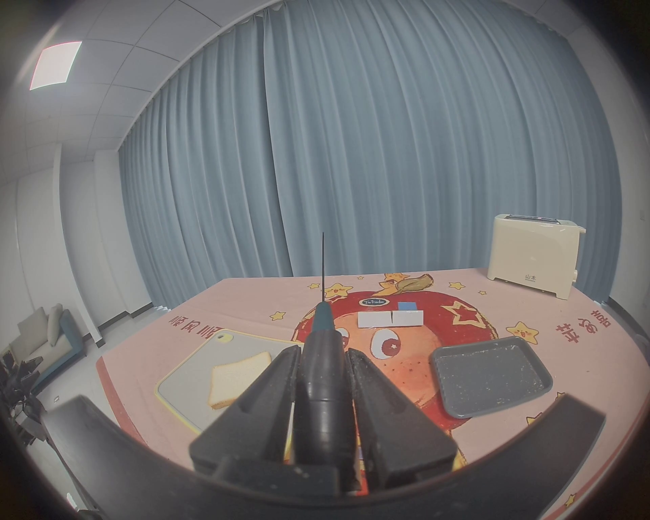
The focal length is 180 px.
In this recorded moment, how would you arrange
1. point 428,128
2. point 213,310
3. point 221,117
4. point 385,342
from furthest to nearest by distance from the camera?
point 221,117
point 428,128
point 213,310
point 385,342

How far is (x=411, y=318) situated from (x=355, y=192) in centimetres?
78.4

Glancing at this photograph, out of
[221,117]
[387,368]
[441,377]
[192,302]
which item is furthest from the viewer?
[221,117]

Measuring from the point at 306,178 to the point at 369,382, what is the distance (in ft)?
3.427

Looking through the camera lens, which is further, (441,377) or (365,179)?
(365,179)

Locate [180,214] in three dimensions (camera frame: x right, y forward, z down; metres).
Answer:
(-1.372, 1.361, -0.435)

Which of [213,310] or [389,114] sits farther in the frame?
[389,114]

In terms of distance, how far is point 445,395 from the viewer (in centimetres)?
14.0

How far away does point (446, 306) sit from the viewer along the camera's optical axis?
303mm

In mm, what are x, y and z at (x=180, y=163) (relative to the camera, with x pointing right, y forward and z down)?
(-1314, 1192, -874)

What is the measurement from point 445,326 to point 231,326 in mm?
429

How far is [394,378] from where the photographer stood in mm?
190

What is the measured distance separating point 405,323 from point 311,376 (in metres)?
0.262

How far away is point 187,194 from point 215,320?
1.486 m

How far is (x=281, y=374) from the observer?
0.064 m

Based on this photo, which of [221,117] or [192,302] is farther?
[221,117]

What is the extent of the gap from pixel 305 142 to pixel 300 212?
40.6cm

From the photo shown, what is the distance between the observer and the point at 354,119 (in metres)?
0.779

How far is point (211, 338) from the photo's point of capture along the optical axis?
1.028 ft

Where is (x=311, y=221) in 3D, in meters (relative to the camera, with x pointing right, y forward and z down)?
(-0.075, 1.030, -0.224)

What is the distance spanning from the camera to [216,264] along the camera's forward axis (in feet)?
4.618

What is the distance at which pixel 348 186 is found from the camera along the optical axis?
89.9cm

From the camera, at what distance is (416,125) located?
696 mm
